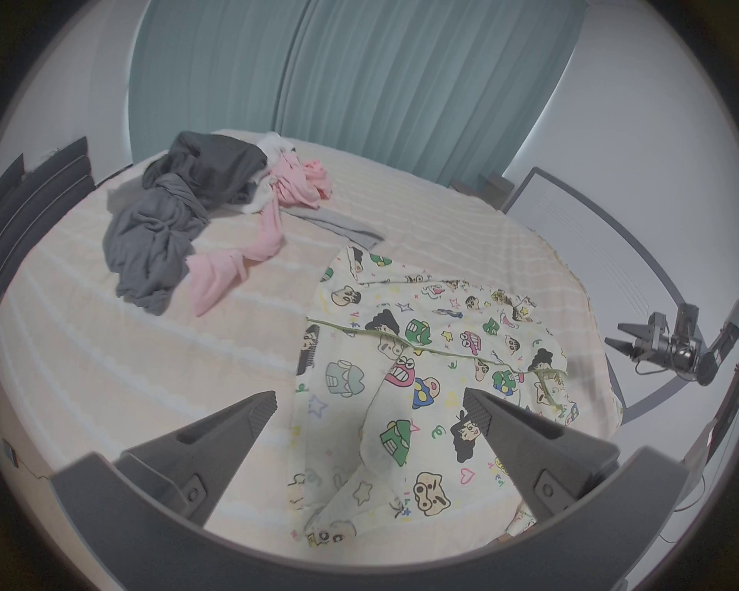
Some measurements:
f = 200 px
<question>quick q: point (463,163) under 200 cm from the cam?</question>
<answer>yes</answer>
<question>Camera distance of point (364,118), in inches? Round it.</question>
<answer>41</answer>
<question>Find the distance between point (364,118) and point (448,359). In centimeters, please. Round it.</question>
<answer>147</answer>
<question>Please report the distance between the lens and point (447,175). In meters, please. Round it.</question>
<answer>1.39</answer>
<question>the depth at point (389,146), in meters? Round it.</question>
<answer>1.18</answer>
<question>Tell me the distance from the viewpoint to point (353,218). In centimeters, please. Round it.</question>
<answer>47</answer>
